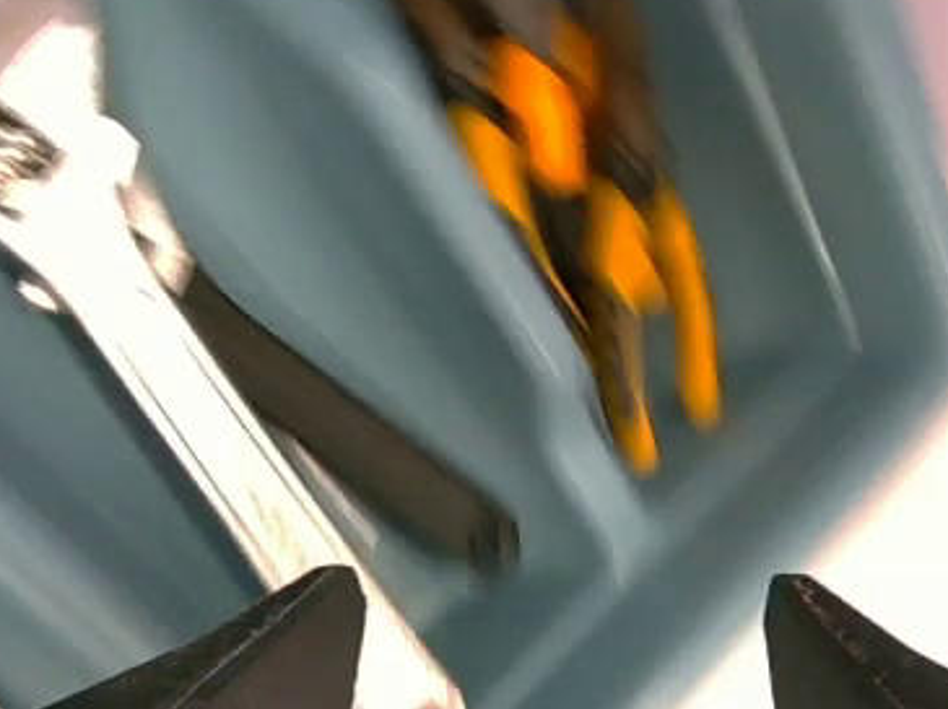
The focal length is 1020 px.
Counting only the direction the gripper points, the orange-handled tools located at [562, 175] is ahead of the jaw tips by 17.0cm.
The arm's lateral step to align the jaws with the orange-handled tools located at [562, 175] is 0.7cm left.
